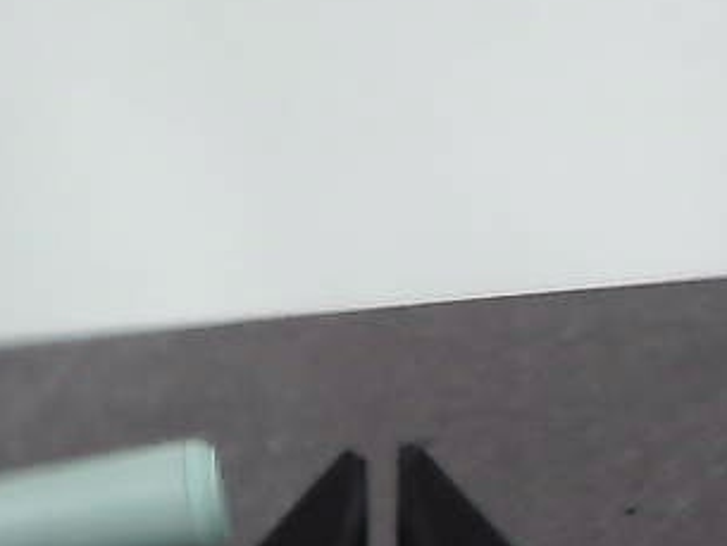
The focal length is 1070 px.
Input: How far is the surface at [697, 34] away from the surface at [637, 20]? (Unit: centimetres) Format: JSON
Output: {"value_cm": 4.1}
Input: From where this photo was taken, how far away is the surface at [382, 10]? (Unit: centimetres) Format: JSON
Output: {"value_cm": 71.8}
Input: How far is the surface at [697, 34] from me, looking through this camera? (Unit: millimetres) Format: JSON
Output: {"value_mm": 707}
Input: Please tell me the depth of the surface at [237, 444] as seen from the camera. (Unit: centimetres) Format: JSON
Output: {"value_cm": 59.7}
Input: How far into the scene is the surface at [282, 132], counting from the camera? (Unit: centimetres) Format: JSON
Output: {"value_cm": 75.0}
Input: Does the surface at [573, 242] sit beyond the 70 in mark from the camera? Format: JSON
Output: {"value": false}
